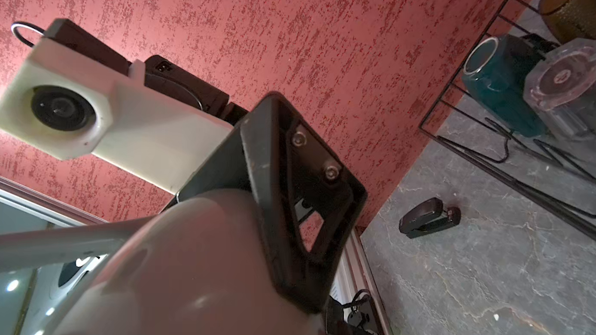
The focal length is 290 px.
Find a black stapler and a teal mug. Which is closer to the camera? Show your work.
Black stapler: pixel (430, 219), depth ≈ 46.2 cm
Teal mug: pixel (495, 86), depth ≈ 33.2 cm
Comparison: 33.2 < 46.2
Closer to the camera: teal mug
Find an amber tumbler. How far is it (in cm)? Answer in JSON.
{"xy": [572, 7], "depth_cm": 30.9}
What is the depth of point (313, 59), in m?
0.595
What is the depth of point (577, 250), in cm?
29.9
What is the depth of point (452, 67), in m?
0.625
